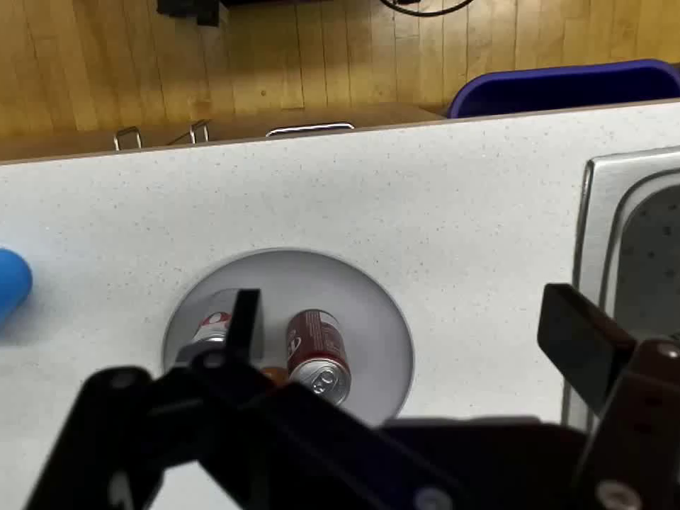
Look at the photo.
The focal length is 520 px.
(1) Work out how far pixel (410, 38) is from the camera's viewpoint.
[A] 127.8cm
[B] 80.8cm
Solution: [A] 127.8cm
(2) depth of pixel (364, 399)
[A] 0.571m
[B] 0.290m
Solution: [A] 0.571m
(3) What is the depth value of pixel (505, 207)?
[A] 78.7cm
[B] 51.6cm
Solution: [B] 51.6cm
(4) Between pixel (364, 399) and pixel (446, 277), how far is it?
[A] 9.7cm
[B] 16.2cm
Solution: [B] 16.2cm
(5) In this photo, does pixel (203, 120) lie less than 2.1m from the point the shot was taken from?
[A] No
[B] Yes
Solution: [B] Yes
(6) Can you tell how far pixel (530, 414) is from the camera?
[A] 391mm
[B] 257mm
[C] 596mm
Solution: [C] 596mm
